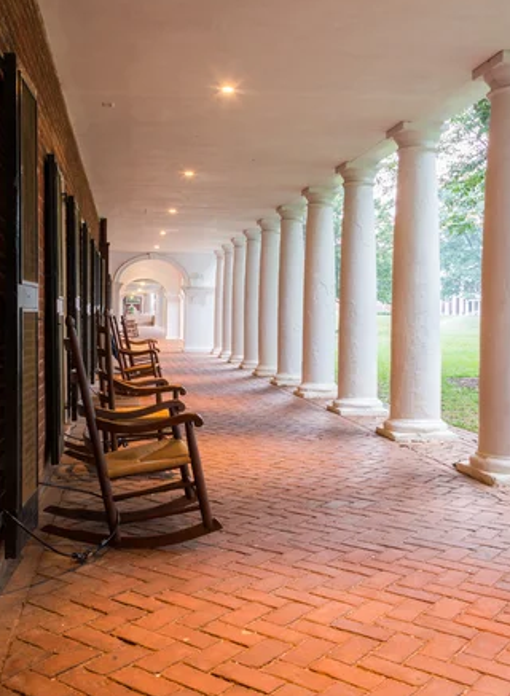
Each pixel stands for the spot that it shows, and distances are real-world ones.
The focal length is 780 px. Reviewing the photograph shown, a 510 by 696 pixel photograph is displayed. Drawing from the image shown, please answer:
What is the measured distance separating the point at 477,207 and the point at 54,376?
11.4 meters

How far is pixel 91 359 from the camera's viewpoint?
11778 mm

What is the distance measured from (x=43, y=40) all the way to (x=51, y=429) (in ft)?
8.66

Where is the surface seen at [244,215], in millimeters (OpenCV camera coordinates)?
(-199, -2507, 14812)

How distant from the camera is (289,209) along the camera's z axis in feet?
42.8

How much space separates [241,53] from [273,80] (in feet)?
2.24

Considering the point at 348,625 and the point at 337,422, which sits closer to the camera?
the point at 348,625

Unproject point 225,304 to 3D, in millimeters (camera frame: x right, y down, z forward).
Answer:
(-822, -1194, 21673)

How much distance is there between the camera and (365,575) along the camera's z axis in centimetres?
350

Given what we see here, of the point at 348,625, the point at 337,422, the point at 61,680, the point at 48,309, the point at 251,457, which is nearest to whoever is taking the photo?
the point at 61,680

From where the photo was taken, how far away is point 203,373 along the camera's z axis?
16214 millimetres

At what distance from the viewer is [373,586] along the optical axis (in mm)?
3350

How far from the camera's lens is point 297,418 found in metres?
9.23

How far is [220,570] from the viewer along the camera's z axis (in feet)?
11.6

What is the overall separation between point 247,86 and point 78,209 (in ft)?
10.4

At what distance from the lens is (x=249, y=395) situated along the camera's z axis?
11744 mm

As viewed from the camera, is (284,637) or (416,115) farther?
(416,115)

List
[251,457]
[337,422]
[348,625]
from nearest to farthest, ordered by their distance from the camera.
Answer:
[348,625], [251,457], [337,422]

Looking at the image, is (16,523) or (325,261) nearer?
(16,523)

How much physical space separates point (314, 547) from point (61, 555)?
49.2 inches

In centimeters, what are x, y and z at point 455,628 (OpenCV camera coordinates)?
(74, 104, 291)

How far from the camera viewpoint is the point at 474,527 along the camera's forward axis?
14.4 ft

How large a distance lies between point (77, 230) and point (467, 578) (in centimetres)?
574
